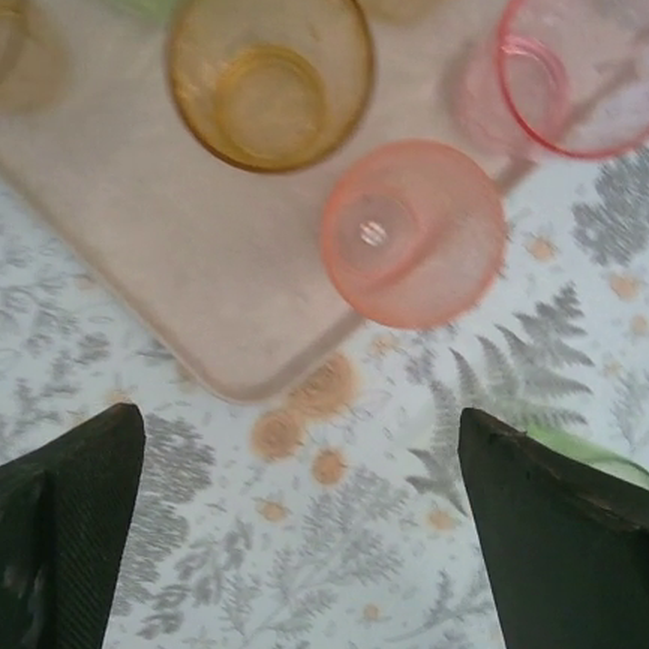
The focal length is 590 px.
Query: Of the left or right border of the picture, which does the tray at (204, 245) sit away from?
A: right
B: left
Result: A: right
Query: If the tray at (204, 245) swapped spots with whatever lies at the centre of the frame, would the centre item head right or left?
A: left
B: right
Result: A: left
